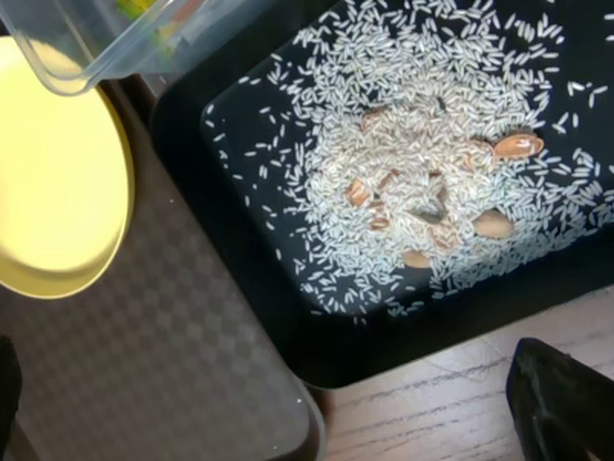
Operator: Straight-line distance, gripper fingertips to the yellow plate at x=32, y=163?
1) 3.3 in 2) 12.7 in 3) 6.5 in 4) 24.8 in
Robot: 2)
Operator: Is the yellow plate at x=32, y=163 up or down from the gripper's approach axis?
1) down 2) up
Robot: 1)
